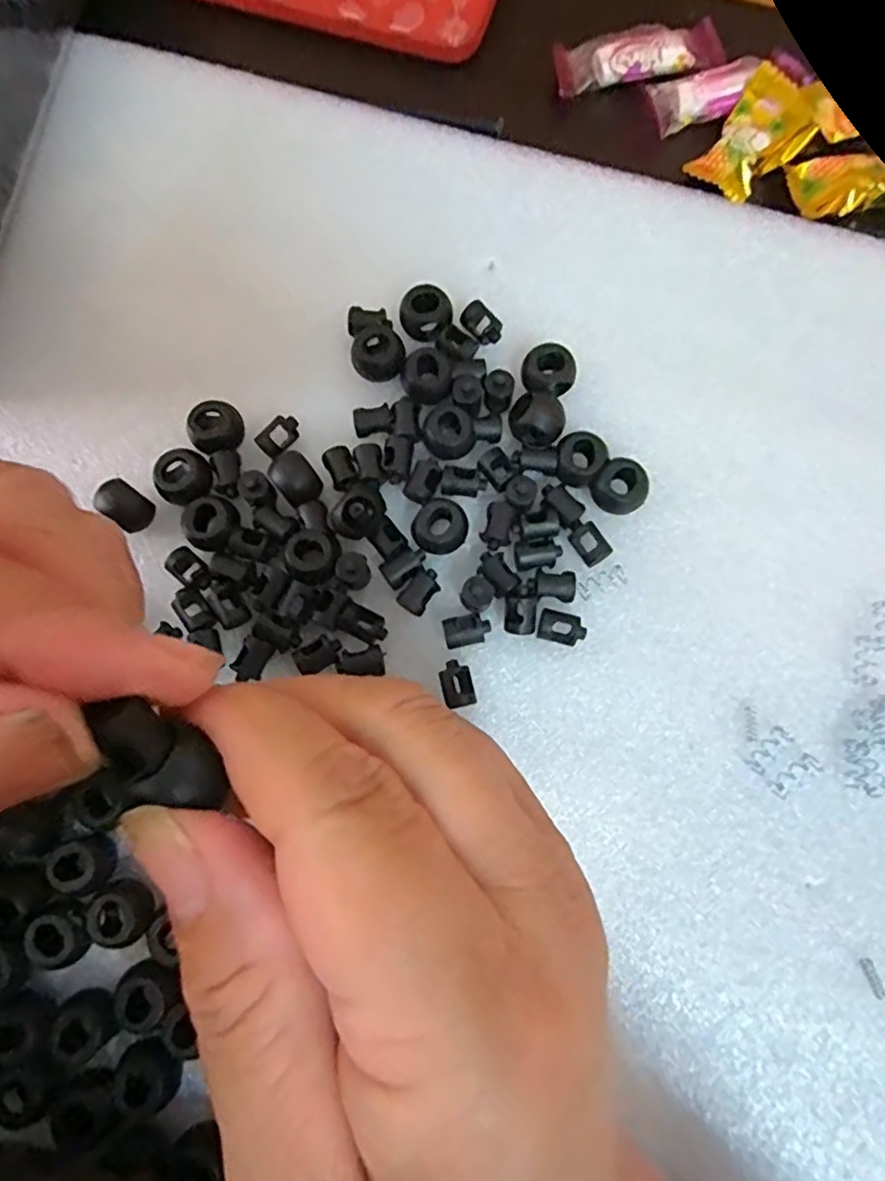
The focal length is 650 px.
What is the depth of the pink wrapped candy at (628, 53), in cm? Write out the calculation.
Opposite edges: (554, 73), (719, 37)
Physical span: about 6.5 cm
Apparent span = sqrt((719 - 554)^2 + (73 - 37)^2) = 169 px
Depth = focal length * physical span / apparent span = 650 * 6.5 / 169 = 25.0 cm
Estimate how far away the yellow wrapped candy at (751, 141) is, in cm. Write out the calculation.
Opposite edges: (804, 85), (722, 195)
Physical span: about 5.1 cm
Apparent span = sqrt((804 - 722)^2 + (195 - 85)^2) = 137 px
Depth = focal length * physical span / apparent span = 650 * 5.1 / 137 = 24.2 cm
